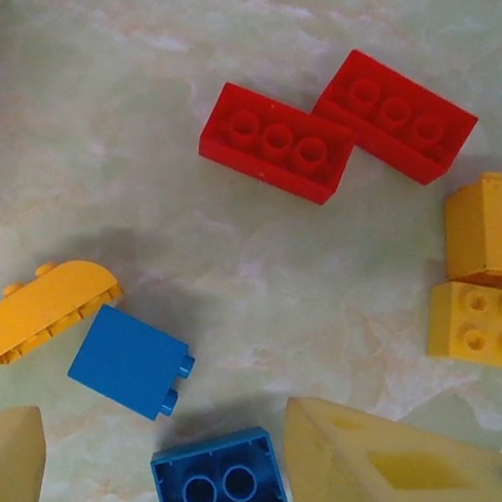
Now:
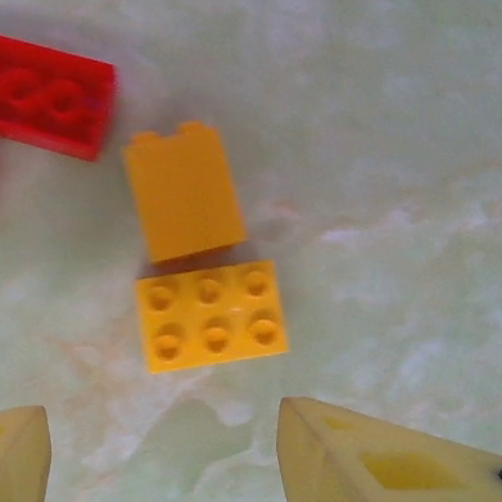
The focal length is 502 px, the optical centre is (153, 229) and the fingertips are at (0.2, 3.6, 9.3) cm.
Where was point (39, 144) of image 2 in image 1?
[390, 157]
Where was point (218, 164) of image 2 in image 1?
out of view
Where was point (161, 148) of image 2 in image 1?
out of view
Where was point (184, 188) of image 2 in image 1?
out of view
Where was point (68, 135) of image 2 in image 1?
[428, 156]
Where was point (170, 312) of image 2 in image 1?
[482, 313]
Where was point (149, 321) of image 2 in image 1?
[463, 315]
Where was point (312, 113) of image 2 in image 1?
out of view
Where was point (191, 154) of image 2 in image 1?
out of view
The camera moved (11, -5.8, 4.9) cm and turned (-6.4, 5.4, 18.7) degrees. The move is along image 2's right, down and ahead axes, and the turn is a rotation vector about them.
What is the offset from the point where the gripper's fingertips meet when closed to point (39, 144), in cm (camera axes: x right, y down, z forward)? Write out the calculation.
In image 1: (390, 157)
Lens distortion: small
With the camera's turn undone = (390, 157) rotated by (6.4, -5.4, -18.7) degrees = (298, 38)
Shift in x = 298 - 39 = 259 px
Pixels from centre = 298 - 153 = 145 px
Depth = (focal length × move right - pixels from centre × move ahead) / shift = (502 × 11 - 145 × 4.9) / 259 = (5522 - 710.5) / 259 = 4811.5 / 259 = 18.6 cm
Right of the camera = (x - centre x) × depth / focal length = (39 - 153) × 18.6 / 502 = -4.2 cm
Down from the camera = (y - centre y) × depth / focal length = (144 - 229) × 18.6 / 502 = -3.1 cm
From the fingertips = (right, down, depth) - fingertips = (-4.2, -3.1, 18.6) - (0.2, 3.6, 9.3) = (-4.4, -6.7, 9.3) cm
Between the fingers? no
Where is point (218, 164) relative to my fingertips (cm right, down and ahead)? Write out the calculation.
In image 1: out of view, so can't triangulate
Depth by eye ≈ 16.2 cm
Right of the camera = (x - centre x) × depth / focal length = (218 - 153) × 16.2 / 502 = 2.1 cm
Down from the camera = (y - centre y) × depth / focal length = (164 - 229) × 16.2 / 502 = -2.1 cm
From the fingertips = (right, down, depth) - fingertips = (2.1, -2.1, 16.2) - (0.2, 3.6, 9.3) = (1.9, -5.7, 6.9) cm
Between the fingers? no
